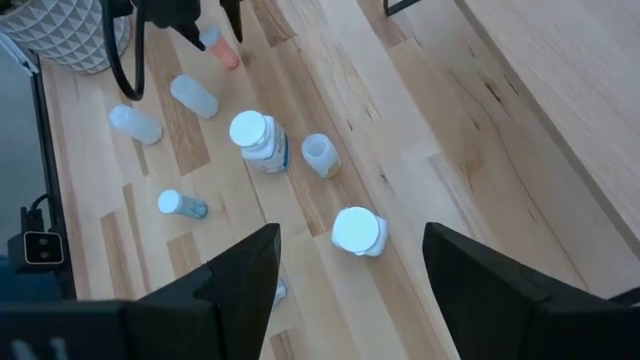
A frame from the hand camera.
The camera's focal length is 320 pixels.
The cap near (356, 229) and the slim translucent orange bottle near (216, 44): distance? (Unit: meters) 0.30 meters
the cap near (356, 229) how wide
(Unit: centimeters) 4 centimeters
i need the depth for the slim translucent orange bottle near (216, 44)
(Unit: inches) 16 inches
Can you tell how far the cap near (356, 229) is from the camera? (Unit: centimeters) 28 centimeters
